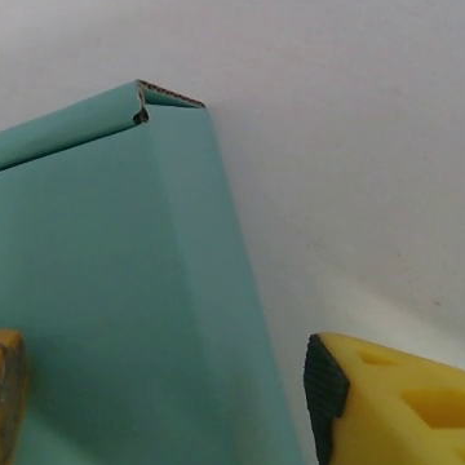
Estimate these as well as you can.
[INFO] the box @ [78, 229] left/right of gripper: left
